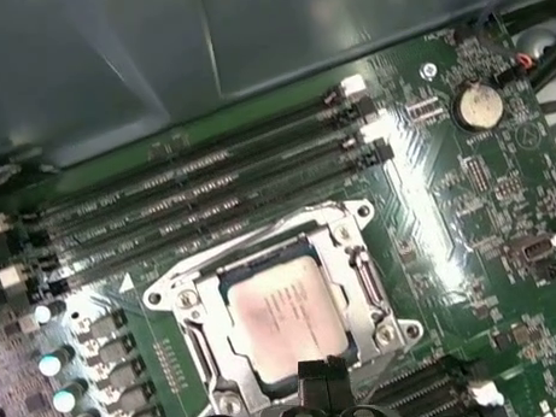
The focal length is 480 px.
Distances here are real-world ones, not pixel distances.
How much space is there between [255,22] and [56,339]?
0.484ft

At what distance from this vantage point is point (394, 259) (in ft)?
0.675

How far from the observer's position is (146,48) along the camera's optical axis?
124 mm

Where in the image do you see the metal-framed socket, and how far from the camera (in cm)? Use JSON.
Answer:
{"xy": [378, 303], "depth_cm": 19.9}

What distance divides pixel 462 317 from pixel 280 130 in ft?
0.372

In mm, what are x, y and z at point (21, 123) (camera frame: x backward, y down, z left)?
(-146, -26, 78)

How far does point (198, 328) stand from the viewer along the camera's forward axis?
0.195 metres

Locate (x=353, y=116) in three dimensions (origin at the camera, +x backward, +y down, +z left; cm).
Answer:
(-19.5, -3.8, -3.1)

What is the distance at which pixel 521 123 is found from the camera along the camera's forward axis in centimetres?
21.2

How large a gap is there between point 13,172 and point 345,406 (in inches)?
5.73

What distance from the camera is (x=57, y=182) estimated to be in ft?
0.646

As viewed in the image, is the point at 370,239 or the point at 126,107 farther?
the point at 370,239

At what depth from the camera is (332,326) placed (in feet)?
0.641

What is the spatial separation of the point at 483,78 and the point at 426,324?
0.113 metres

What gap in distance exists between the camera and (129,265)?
0.198 metres

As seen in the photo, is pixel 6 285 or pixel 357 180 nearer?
pixel 6 285

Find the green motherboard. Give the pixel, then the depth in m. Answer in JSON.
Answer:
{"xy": [492, 200], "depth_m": 0.210}

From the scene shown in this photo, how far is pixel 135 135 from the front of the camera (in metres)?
0.198

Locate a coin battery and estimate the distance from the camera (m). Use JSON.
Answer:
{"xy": [477, 107], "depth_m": 0.205}

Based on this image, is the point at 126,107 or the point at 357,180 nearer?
the point at 126,107
